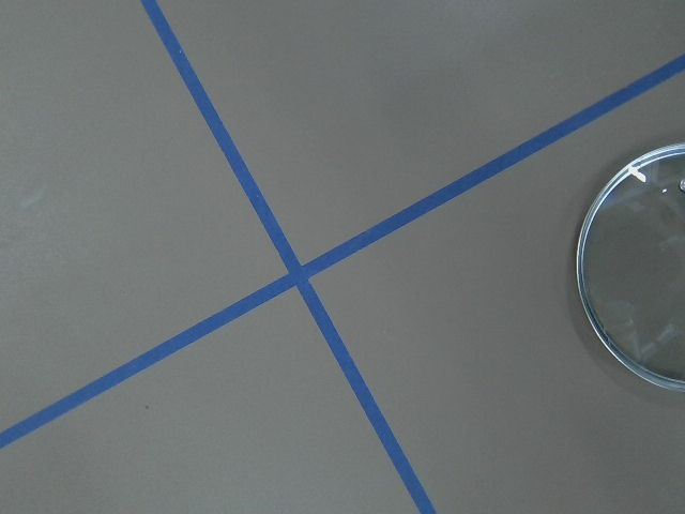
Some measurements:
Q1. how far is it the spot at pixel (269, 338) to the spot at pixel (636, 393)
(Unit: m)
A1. 0.262 m

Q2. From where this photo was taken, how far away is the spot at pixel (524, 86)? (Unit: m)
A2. 0.357 m

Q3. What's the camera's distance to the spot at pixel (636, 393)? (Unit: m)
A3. 0.348 m

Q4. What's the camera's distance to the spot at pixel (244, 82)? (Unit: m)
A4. 0.361 m

